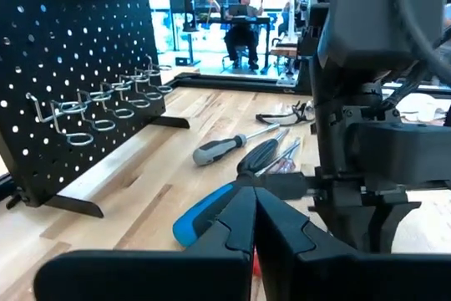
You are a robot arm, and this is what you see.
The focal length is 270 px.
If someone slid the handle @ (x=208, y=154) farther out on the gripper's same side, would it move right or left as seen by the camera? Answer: left
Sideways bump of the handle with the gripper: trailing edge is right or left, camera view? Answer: right
